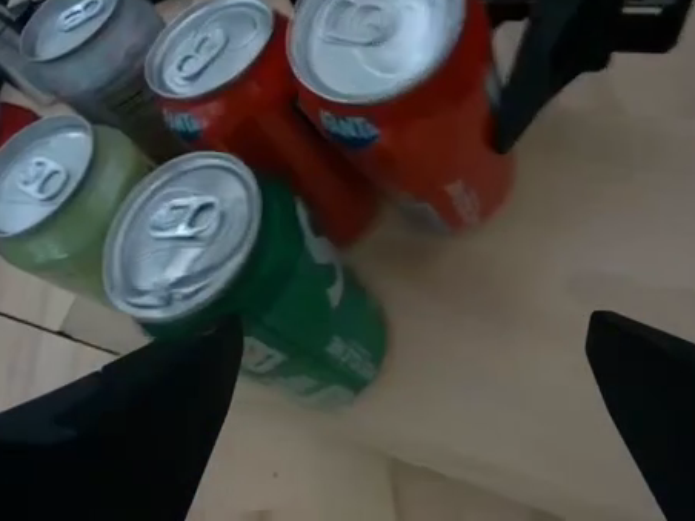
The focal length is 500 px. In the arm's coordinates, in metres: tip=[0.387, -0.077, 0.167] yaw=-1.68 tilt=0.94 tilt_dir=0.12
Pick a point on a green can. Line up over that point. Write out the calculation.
Green can: pixel (249, 275)
Going straight down, the gripper lands at: (487, 439)
Error right in the picture ≈ -0.048 m
Error up in the picture ≈ 0.025 m
Picture right, in the arm's axes = (cos(yaw), sin(yaw)) = (cos(-1.68), sin(-1.68)) = (-0.109, -0.994)
Picture up, in the arm's axes = (-sin(yaw), cos(yaw)) = (0.994, -0.109)
Move = error right · picture right + error up · picture up = -0.048 · (-0.109, -0.994) + 0.025 · (0.994, -0.109) = (0.030, 0.045) m
Goal = tip + move = (0.387, -0.077) + (0.030, 0.045) = (0.417, -0.032) m
Length of the move = √(0.030² + 0.045²) = 0.054 m
Lined up already (within 0.02 m)? 0.054 ≥ 0.02, so no
